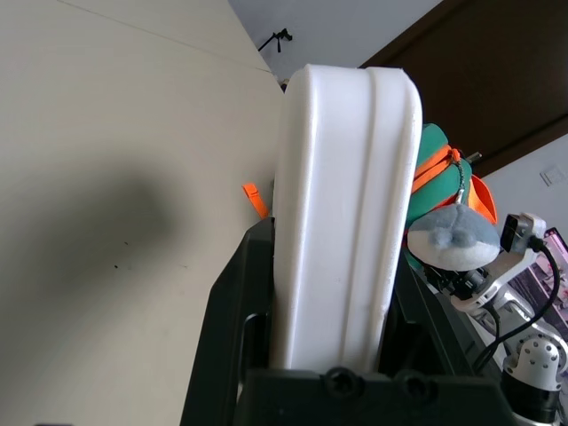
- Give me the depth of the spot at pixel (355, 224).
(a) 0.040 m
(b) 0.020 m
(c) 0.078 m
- (c) 0.078 m
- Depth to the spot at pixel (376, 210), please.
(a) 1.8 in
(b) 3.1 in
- (b) 3.1 in
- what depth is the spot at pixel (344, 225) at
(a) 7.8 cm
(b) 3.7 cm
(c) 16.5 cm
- (a) 7.8 cm
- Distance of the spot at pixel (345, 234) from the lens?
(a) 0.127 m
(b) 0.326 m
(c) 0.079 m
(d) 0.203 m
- (c) 0.079 m
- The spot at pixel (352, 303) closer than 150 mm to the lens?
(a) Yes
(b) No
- (a) Yes
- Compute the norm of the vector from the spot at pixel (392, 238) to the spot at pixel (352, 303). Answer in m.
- 0.018 m.
